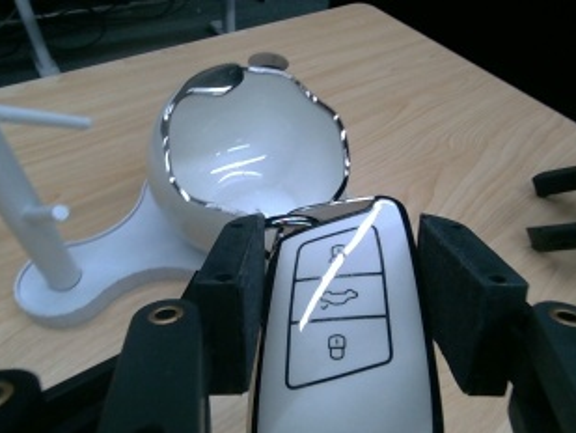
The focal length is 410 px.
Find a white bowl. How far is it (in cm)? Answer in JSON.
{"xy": [248, 152], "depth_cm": 32.4}
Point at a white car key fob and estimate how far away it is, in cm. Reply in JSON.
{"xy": [347, 385], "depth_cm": 7.6}
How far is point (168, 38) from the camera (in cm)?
178.3
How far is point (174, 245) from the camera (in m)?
0.292
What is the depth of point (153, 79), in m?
0.445
